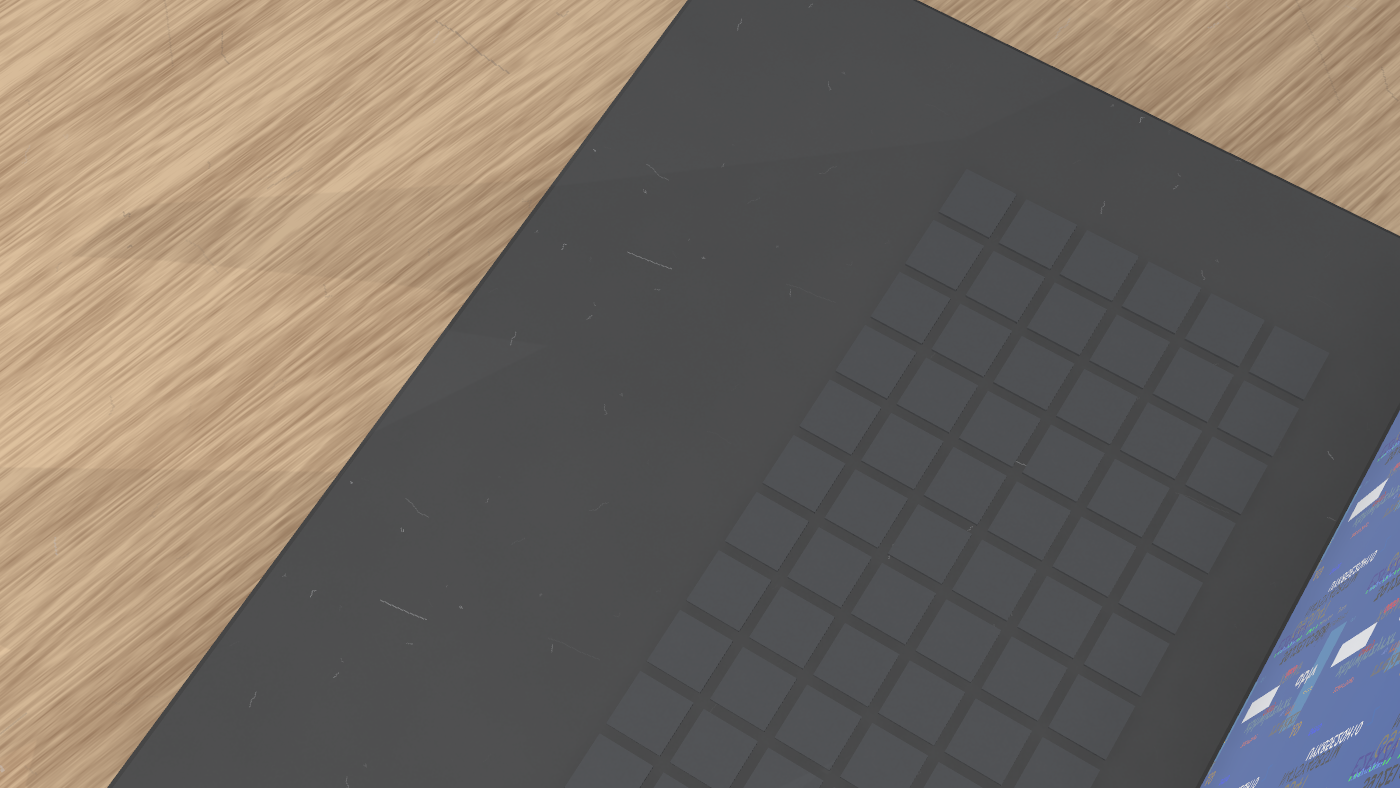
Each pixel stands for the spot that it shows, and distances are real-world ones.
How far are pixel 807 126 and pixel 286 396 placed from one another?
0.166 m

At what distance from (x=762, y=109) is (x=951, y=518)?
0.134m

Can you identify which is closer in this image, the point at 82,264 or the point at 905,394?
the point at 905,394

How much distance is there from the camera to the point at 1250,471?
0.537 m

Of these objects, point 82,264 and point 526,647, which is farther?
point 82,264

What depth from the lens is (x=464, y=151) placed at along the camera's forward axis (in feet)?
1.964

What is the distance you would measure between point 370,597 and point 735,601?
9.5 cm

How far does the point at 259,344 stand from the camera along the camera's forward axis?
22.65 inches

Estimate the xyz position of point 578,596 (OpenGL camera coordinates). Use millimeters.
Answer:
(-31, -52, -530)

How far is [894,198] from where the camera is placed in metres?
0.574

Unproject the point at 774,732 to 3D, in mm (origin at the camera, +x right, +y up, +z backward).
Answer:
(19, -85, -514)

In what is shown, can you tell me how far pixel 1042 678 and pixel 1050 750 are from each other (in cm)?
1.8

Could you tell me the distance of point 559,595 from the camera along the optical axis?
530mm

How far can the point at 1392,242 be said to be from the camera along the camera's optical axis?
564 millimetres

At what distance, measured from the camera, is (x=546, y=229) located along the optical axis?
22.59 inches

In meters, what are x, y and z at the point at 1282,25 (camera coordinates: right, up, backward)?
(0.173, 0.110, -0.608)

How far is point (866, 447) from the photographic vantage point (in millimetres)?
544

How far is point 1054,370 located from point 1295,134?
112 mm

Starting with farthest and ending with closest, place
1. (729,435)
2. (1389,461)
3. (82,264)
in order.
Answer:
1. (82,264)
2. (729,435)
3. (1389,461)

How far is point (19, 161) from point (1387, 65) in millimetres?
403

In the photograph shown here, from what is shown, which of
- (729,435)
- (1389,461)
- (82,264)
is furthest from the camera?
(82,264)

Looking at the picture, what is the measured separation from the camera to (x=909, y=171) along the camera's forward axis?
0.578 meters

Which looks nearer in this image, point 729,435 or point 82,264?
point 729,435
